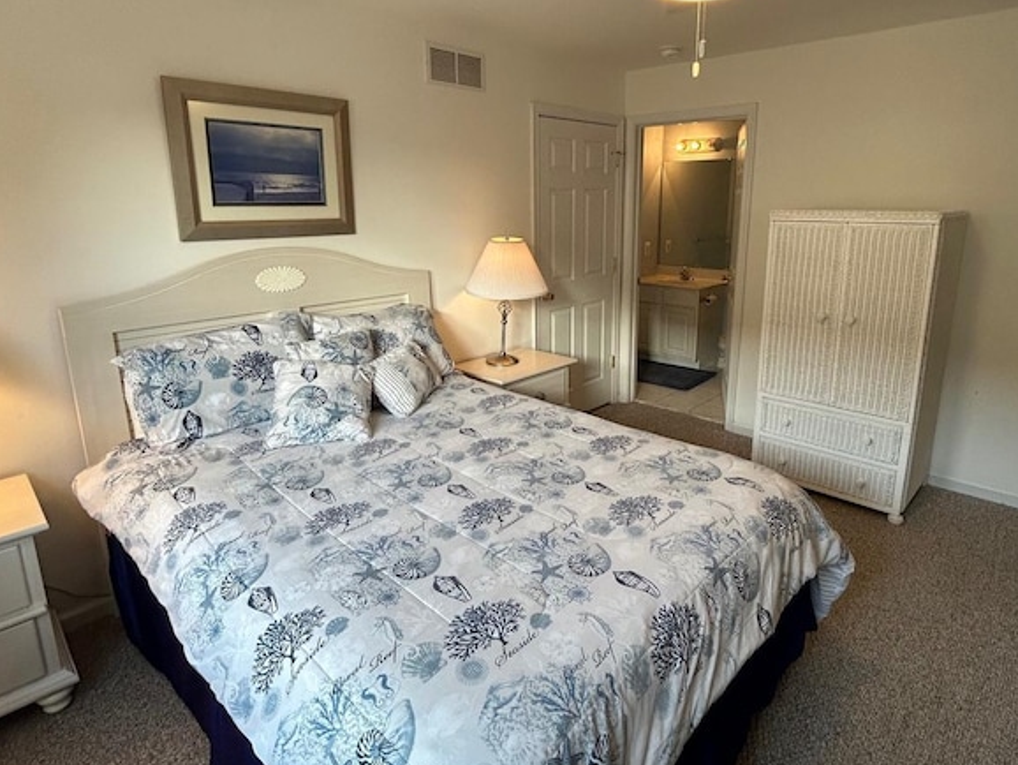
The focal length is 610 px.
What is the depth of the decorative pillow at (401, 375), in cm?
249.8
